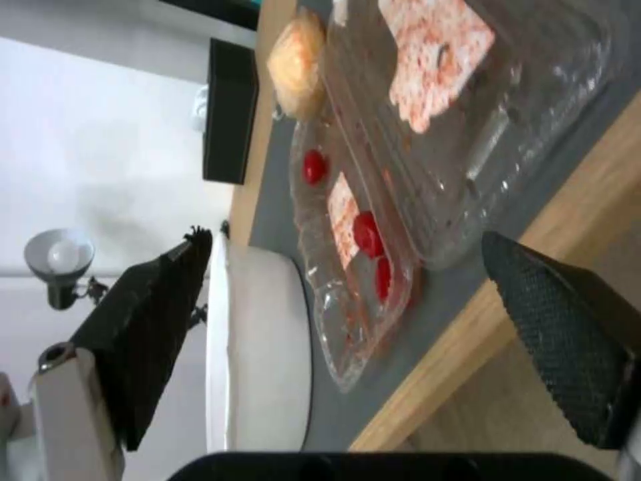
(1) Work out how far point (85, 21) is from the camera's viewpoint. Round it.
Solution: Point (85, 21) sits about 70 centimeters away.
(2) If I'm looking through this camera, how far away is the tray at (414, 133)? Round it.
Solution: It's 21 centimeters away.
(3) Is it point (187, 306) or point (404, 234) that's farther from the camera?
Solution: Point (404, 234) is the farther one.
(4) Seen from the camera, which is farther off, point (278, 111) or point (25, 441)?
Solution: Point (278, 111) is further.
